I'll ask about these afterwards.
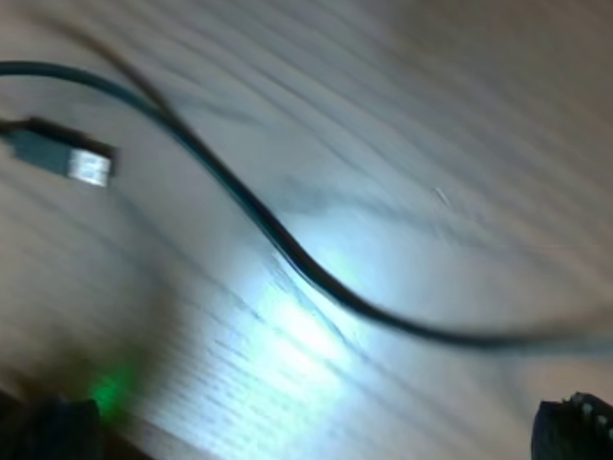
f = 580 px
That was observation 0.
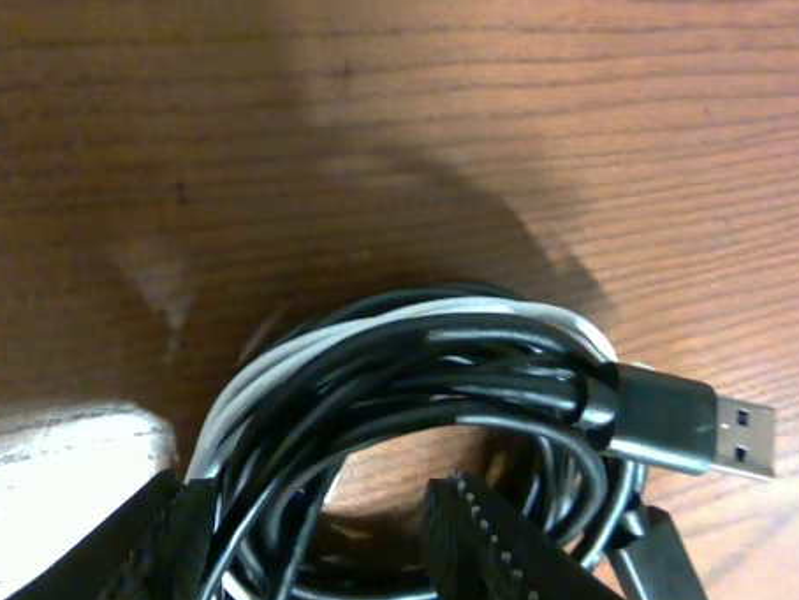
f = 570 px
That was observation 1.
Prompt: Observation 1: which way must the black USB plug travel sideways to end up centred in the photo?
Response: Left.

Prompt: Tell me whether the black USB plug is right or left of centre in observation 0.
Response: Left.

